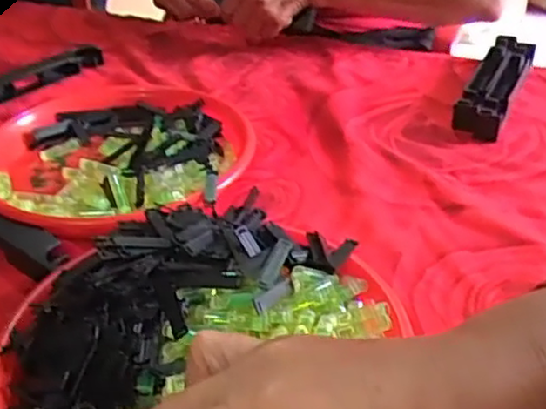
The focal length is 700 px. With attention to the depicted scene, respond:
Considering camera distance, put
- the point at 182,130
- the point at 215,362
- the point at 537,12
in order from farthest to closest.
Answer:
the point at 537,12, the point at 182,130, the point at 215,362

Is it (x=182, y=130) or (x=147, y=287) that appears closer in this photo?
(x=147, y=287)

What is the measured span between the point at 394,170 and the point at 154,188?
0.725 feet

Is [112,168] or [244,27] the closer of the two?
[112,168]

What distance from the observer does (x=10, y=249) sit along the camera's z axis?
53.8 cm

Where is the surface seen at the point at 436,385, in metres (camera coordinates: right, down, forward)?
(0.049, 0.054, 0.208)

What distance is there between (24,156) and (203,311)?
1.028ft

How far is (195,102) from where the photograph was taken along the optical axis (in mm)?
699

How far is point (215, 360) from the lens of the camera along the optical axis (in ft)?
0.82

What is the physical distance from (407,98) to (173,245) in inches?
16.31

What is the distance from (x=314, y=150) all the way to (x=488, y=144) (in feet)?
0.56

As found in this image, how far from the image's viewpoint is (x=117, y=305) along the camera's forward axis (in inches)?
16.62

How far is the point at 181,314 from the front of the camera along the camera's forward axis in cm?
42.7

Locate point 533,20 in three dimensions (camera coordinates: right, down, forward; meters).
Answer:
(0.977, -0.691, 2.623)

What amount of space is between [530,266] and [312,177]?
207mm

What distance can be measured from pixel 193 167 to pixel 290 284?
18.2 centimetres

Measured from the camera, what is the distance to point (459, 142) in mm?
687

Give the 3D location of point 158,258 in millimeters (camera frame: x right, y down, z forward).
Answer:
(-74, 35, 445)

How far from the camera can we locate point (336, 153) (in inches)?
25.84

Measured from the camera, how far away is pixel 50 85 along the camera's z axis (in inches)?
30.83

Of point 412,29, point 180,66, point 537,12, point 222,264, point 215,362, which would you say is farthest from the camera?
point 537,12

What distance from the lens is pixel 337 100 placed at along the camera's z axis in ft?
2.44

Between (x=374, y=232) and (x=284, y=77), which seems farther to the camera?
(x=284, y=77)
